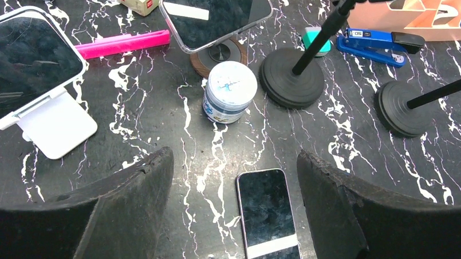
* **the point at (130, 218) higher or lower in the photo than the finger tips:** lower
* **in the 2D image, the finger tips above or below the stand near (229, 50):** below
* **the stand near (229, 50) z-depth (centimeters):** 40.0
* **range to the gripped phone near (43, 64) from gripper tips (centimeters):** 22.7
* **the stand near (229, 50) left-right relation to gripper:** left
